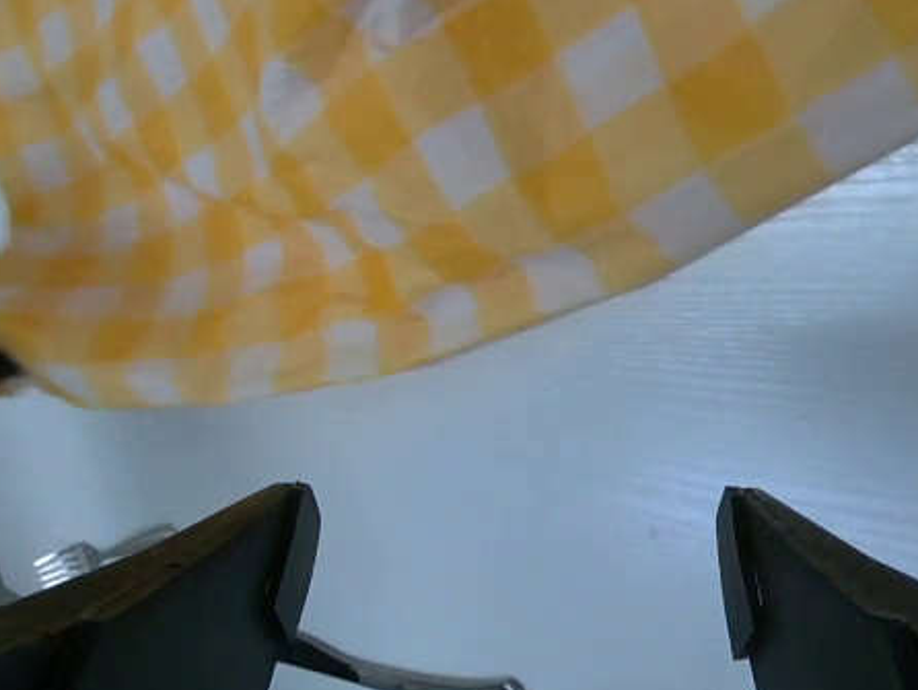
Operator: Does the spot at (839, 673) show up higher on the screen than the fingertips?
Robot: No.
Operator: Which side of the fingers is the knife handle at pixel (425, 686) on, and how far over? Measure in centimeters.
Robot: 5.2cm left, more or less.
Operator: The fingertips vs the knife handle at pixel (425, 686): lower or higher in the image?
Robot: The fingertips are higher in the image.
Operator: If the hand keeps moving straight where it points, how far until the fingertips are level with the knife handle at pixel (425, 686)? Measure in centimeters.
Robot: 6.3cm or so.
